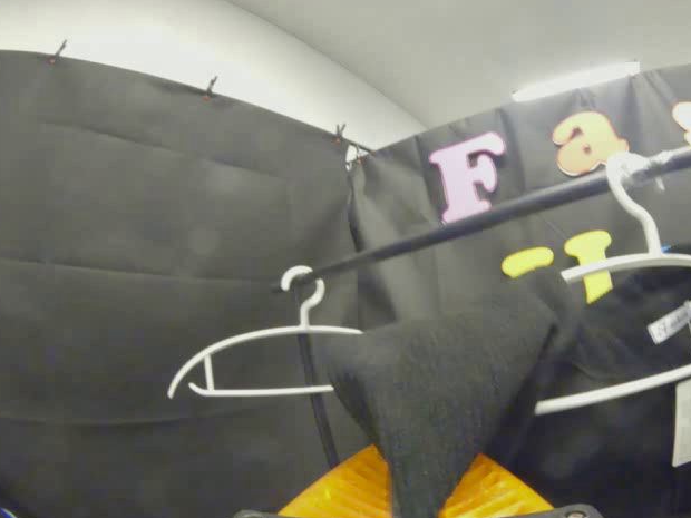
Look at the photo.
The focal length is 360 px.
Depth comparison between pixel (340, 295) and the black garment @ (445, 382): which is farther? pixel (340, 295)
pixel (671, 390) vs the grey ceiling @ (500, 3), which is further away grey ceiling @ (500, 3)
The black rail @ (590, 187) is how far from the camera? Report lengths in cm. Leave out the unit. 24
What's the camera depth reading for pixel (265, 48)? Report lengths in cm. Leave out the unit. 175
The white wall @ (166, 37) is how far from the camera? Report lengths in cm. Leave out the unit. 127
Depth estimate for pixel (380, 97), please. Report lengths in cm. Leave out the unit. 245
